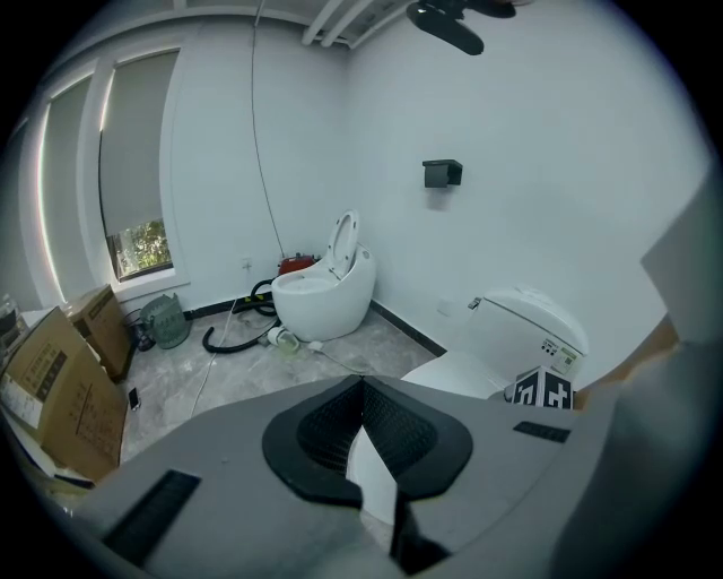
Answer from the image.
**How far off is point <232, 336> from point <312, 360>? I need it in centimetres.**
Best guess: 70.0 cm.

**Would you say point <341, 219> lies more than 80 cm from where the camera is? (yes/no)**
yes

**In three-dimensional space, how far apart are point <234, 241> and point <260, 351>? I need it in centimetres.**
Straight line: 96.5 cm.

